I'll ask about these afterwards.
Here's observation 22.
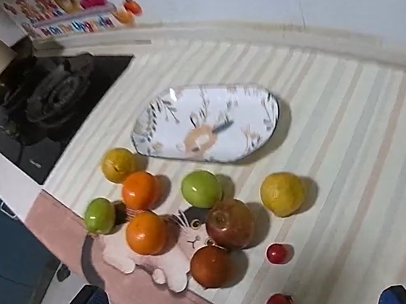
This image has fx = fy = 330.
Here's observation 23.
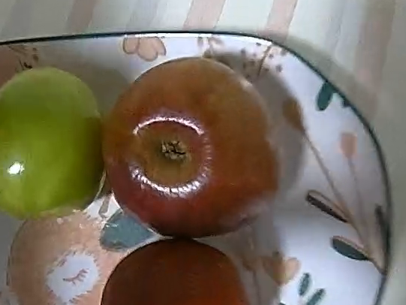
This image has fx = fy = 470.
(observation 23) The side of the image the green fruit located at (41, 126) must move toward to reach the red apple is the right.
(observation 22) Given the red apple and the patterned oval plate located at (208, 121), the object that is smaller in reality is the red apple.
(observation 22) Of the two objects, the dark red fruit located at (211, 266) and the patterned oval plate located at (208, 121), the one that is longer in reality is the patterned oval plate.
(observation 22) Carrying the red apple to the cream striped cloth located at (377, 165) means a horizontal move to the right in the frame.
